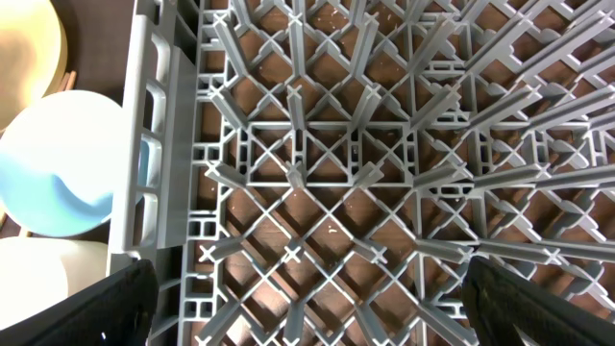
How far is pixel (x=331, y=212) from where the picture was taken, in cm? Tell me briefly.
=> Maybe 28.2 cm.
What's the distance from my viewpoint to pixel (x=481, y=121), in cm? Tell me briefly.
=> About 26.6 cm from the camera.
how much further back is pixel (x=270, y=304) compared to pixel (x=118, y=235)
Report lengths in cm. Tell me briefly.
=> 8.7 cm, approximately.
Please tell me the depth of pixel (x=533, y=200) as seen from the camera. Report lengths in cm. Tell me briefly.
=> 28.3 cm or so.
